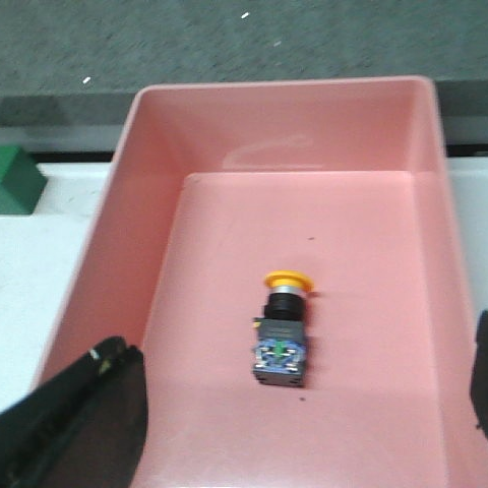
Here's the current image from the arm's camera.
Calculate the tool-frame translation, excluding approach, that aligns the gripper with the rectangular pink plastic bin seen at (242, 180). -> Left: 6 cm / down: 5 cm.
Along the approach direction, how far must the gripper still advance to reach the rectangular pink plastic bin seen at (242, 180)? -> About 36 cm.
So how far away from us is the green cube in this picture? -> About 45 cm.
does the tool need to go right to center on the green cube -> No.
